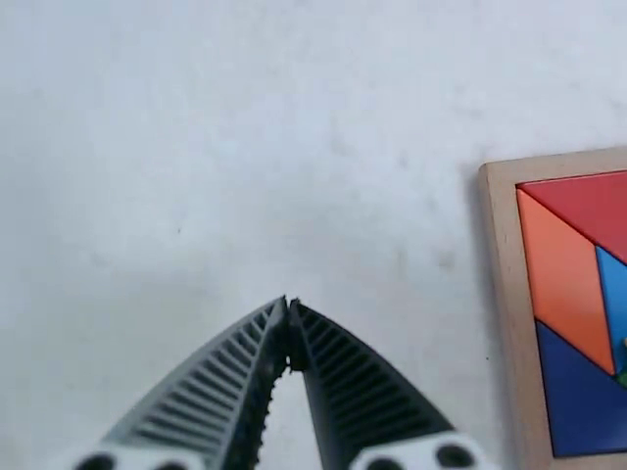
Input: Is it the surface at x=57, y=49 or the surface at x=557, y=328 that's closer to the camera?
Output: The surface at x=557, y=328.
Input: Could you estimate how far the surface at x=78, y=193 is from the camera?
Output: 19.1 centimeters.
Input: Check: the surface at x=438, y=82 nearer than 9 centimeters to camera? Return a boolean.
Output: False
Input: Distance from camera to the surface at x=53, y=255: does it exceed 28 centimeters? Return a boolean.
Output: False
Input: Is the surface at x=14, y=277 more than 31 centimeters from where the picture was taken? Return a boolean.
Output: False
